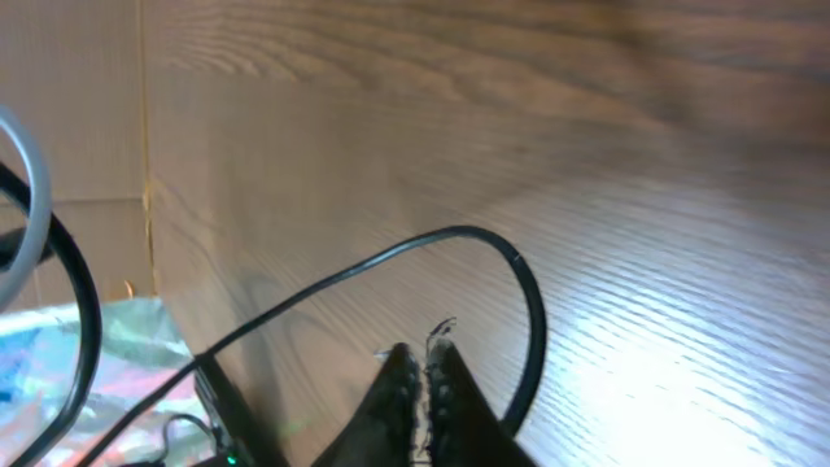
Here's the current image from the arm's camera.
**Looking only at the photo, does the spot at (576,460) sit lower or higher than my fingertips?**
Lower.

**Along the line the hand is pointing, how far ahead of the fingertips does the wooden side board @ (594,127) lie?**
9.1 centimeters.

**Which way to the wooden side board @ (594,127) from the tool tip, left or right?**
Right.

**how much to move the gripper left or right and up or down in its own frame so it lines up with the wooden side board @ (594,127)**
Right by 7.0 centimeters, up by 4.1 centimeters.

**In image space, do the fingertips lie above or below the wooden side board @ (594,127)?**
Below.

